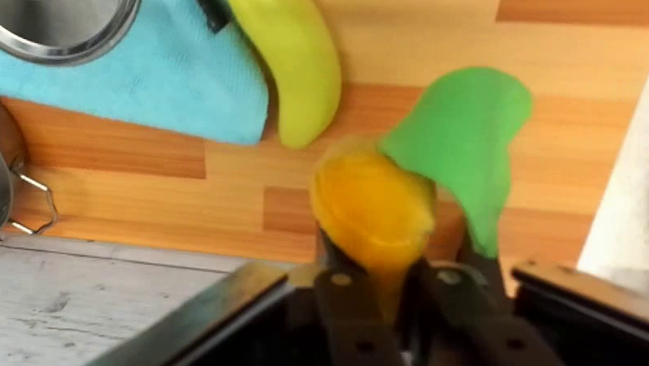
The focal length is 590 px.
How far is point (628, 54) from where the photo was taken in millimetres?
257

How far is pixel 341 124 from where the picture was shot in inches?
11.24

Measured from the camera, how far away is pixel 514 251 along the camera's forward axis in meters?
0.32

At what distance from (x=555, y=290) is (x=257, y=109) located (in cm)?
17.3

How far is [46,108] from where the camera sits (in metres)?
0.29

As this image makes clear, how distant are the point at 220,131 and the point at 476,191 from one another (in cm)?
16.2

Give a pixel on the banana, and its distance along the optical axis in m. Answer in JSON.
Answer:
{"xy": [299, 50], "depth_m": 0.246}

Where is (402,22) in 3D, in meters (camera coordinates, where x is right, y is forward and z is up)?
(0.033, 0.258, 0.068)

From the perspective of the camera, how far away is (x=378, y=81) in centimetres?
27.3

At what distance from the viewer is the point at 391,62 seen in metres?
0.27

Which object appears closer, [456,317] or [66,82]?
[456,317]

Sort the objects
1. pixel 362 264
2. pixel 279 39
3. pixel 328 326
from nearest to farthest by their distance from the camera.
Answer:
pixel 328 326, pixel 362 264, pixel 279 39

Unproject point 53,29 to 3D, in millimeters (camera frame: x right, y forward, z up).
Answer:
(-123, 262, 70)

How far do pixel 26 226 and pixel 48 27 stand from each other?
0.404 feet

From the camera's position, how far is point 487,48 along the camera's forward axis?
0.26 meters

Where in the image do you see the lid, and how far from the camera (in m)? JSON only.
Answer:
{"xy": [25, 10], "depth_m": 0.259}

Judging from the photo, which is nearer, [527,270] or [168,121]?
[527,270]

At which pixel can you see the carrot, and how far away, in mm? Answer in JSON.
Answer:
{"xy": [374, 201], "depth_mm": 139}

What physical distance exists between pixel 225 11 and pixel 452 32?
0.10 metres

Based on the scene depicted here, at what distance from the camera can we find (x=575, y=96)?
27.0cm
